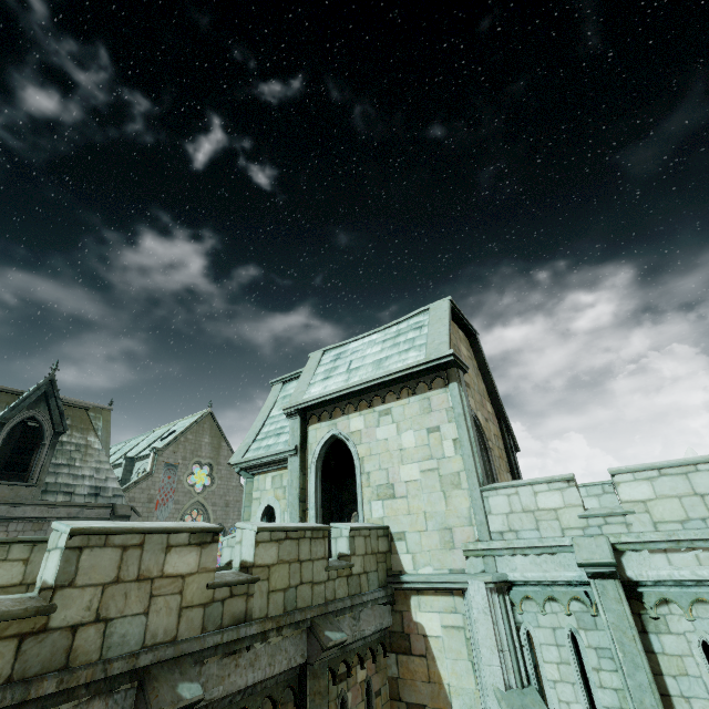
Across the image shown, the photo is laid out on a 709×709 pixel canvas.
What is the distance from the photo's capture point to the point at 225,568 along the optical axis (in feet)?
30.9

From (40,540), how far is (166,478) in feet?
119

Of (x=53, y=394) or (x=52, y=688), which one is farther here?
(x=53, y=394)

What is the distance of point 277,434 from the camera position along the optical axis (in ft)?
47.7

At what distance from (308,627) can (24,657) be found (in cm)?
453

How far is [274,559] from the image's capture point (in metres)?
6.74

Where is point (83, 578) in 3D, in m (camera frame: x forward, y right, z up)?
(4.38, -3.35, -2.77)

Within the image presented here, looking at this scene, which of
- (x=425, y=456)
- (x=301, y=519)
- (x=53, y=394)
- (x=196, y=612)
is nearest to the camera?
(x=196, y=612)

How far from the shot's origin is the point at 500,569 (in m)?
8.35

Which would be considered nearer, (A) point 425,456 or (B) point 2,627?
(B) point 2,627

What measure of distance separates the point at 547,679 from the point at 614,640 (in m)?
1.79

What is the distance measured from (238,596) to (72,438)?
68.9 ft

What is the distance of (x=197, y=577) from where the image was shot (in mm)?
5496

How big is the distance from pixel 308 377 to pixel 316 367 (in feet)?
1.99

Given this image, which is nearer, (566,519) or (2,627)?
(2,627)

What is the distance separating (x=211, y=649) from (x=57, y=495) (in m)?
18.8

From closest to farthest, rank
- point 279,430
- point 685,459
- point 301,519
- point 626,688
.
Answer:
1. point 626,688
2. point 685,459
3. point 301,519
4. point 279,430

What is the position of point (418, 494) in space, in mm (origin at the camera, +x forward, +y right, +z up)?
(10125, 1819, -4003)

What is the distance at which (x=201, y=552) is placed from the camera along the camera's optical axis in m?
5.66

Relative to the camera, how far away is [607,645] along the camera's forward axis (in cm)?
706

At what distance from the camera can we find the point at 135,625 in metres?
4.67

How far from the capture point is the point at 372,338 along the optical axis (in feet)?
46.0

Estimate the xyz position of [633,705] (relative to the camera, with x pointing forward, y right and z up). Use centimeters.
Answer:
(623, 489, -616)
